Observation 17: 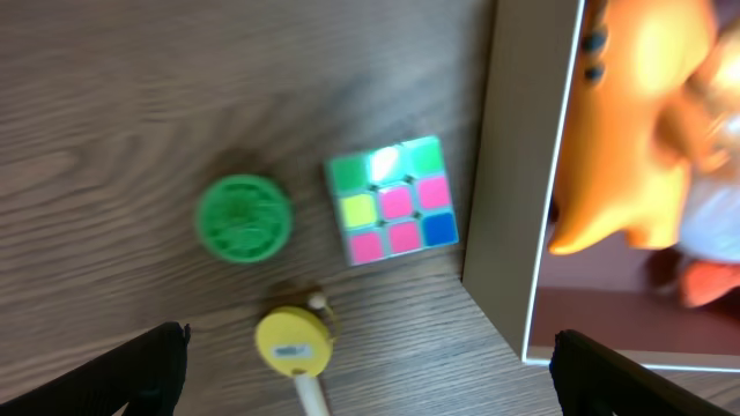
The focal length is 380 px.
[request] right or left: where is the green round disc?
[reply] left
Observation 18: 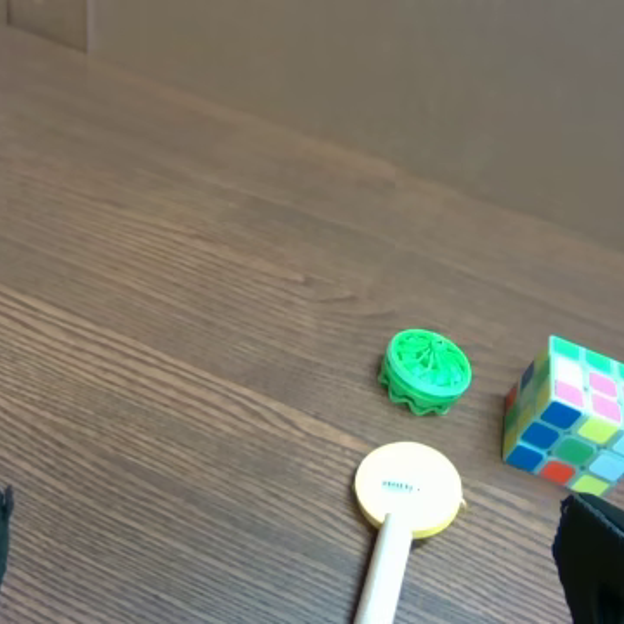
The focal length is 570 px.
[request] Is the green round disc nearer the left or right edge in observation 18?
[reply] right
